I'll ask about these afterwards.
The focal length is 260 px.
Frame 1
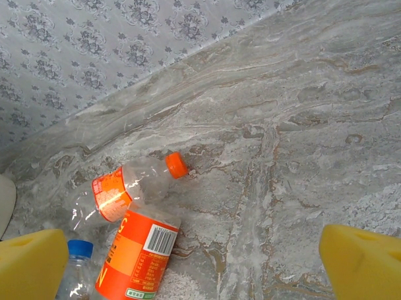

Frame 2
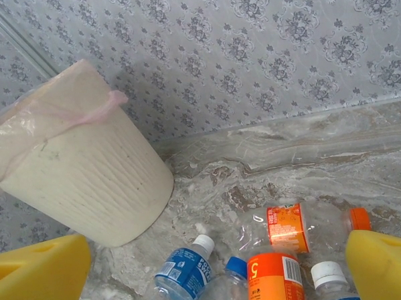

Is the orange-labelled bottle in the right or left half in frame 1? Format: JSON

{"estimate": "left"}

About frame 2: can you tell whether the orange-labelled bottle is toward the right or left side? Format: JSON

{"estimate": "right"}

